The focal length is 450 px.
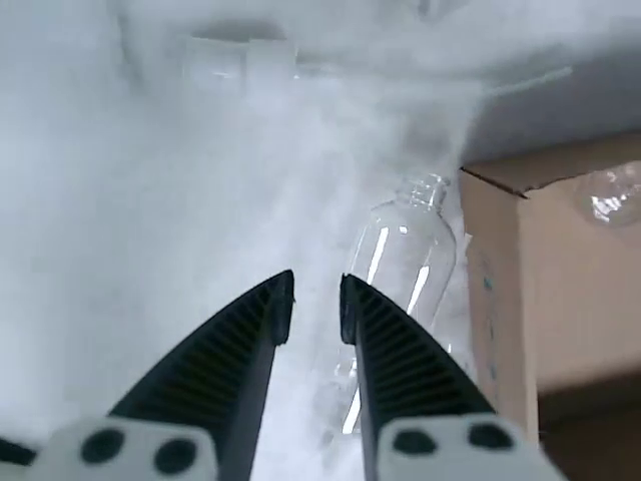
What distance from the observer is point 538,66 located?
0.623ft

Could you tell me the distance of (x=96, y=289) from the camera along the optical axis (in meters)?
0.201

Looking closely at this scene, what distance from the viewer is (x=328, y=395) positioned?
22.5cm

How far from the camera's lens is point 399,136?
0.192 metres

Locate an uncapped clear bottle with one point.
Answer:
[401,271]

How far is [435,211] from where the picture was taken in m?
0.202

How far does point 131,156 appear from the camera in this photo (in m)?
0.185

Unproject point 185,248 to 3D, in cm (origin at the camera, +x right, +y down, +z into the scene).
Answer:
(-6.4, 0.3, 19.7)

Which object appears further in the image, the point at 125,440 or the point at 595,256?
the point at 595,256

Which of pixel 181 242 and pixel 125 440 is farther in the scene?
pixel 181 242

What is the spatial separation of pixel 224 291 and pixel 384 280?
0.241ft

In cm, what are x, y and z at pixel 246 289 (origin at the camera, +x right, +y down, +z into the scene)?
(-3.9, 2.2, 20.6)

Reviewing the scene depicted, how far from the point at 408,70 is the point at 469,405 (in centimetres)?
14.1

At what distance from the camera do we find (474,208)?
19.3 centimetres

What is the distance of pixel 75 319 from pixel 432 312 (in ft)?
0.536

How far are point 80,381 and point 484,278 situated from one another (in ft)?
0.626

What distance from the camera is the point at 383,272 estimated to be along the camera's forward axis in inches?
8.23
